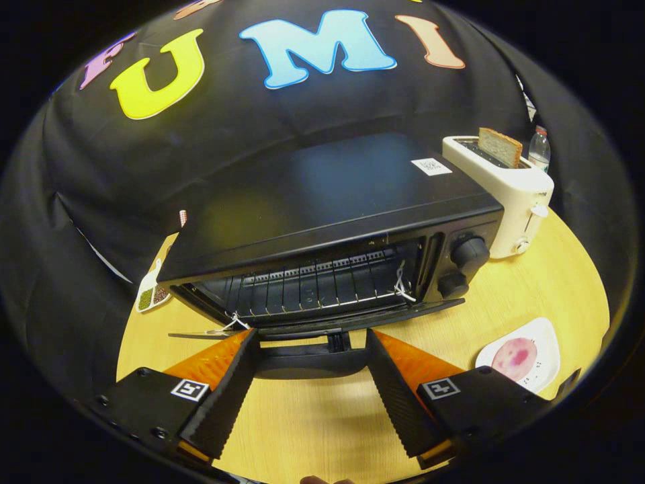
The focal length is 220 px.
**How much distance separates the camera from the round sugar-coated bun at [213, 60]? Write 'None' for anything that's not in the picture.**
None

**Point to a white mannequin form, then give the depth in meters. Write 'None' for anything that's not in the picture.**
None

**Can you tell how far the black toaster oven at [338, 222] is from the camera? Write 'None' for anything that's not in the picture.**
Around 0.160 metres

**Which of pixel [146, 241] and pixel [262, 171] is the camera farther from?**
Pixel [146, 241]

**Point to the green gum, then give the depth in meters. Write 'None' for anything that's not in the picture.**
None

